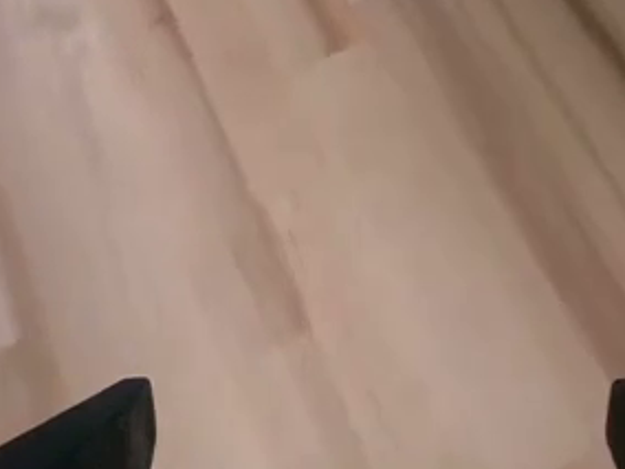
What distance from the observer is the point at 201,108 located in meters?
0.402

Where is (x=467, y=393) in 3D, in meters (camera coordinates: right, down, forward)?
(0.070, 0.071, 0.318)

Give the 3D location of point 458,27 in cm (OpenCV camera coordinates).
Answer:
(7.9, -11.1, 39.5)

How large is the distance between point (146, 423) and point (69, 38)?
0.384 meters

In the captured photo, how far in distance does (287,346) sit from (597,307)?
14.4 cm

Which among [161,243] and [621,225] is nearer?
[621,225]

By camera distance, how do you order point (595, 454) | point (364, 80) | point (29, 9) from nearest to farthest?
point (595, 454) < point (364, 80) < point (29, 9)

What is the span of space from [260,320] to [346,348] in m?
0.045

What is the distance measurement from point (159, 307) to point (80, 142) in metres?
0.112

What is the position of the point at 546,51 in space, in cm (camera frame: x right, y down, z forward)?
(12.3, -9.5, 38.0)

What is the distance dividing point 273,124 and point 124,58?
10.3cm

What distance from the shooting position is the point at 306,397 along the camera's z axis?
33.0cm

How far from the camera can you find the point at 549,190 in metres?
0.349

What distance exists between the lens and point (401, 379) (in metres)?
0.325

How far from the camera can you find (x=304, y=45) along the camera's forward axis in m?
0.407

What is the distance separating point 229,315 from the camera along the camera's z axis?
0.351 metres

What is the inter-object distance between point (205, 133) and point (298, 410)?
16.0 centimetres

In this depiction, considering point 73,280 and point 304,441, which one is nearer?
point 304,441

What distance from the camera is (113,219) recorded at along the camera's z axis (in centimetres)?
38.4

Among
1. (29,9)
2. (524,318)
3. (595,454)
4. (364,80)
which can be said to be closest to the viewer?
(595,454)

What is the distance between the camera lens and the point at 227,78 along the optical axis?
0.407 m

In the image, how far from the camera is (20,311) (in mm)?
371

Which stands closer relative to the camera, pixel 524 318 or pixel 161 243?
pixel 524 318
